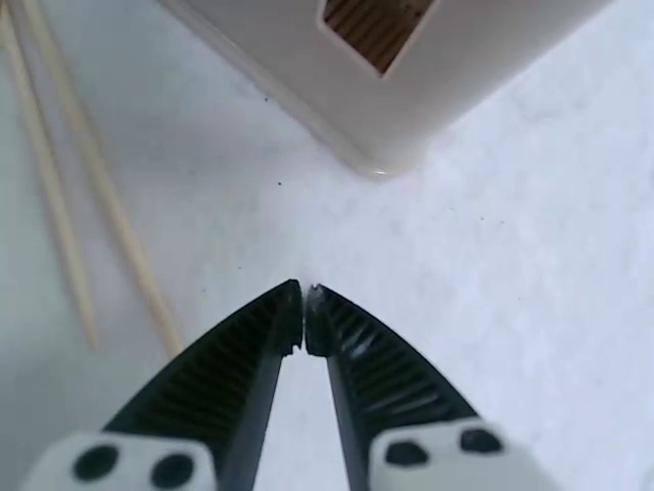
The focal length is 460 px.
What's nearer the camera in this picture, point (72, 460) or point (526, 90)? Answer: point (72, 460)
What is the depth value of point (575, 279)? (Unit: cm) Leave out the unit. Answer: 20
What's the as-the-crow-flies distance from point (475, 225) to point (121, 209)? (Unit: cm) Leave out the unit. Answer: 14
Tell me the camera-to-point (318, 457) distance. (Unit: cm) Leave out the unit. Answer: 16
